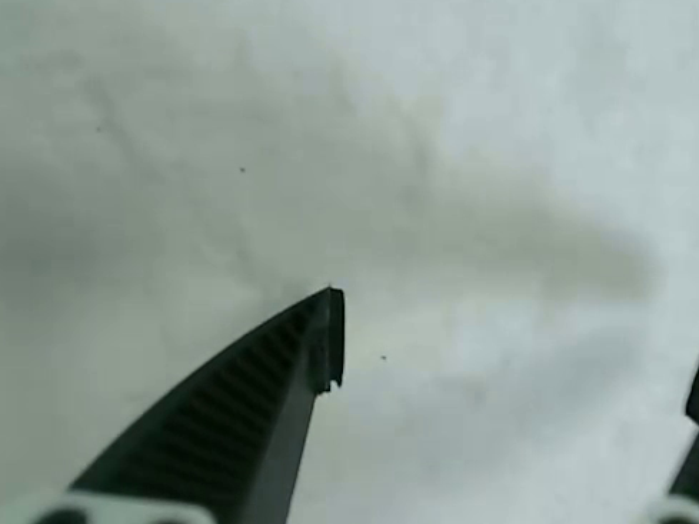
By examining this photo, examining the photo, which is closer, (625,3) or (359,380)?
(625,3)

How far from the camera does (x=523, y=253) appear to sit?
0.128 meters

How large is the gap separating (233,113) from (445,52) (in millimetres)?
42

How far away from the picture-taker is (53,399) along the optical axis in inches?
5.90

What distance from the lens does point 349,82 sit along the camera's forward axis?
120 millimetres

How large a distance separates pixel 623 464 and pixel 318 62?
0.109m

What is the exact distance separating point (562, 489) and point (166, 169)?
0.111 meters

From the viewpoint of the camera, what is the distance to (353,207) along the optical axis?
12.8 centimetres

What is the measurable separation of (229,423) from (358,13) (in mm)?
74

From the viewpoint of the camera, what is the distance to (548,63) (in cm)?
11.5

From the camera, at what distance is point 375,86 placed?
0.120m

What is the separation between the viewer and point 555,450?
144 millimetres

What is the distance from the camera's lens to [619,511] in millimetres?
148

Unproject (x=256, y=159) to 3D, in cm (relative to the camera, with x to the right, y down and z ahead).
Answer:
(-1.8, -2.0, 12.7)

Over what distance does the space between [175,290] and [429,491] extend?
0.241 ft

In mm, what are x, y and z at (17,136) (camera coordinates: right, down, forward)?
(-65, -25, 129)

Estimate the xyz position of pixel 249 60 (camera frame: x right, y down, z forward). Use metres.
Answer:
(-0.019, -0.038, 0.120)

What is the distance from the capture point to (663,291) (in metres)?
0.128
